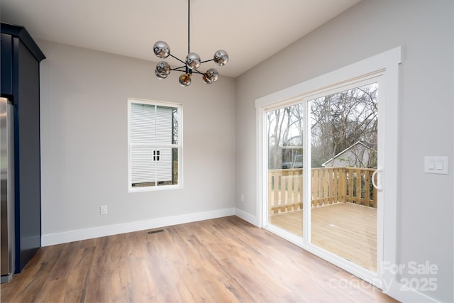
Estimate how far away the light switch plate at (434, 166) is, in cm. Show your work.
Edge pixels: (423, 165), (448, 165)
True size ≈ 18.4 cm
Size in pixels = 448 - 423 = 25 px
Focal length ≈ 220 px
Depth = focal length * true size / size in pixels = 220 * 18.4 / 25 = 161.9 cm
